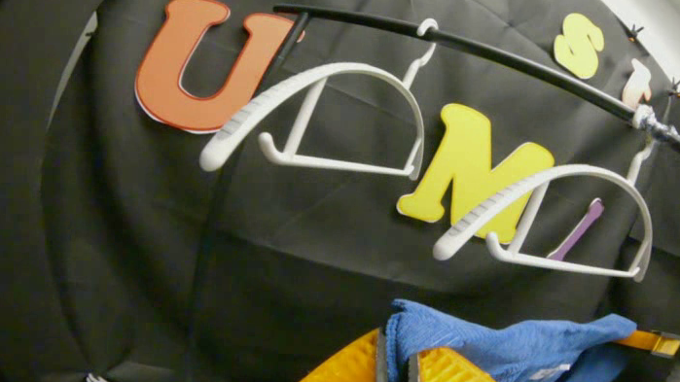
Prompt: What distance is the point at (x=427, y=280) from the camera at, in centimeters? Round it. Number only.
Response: 63

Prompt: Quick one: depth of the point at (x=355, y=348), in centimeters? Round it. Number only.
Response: 12

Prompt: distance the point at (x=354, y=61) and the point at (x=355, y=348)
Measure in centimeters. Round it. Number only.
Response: 55

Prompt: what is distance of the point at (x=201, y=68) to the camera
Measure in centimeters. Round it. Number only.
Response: 52

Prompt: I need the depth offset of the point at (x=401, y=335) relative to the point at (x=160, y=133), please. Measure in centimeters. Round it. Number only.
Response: -41

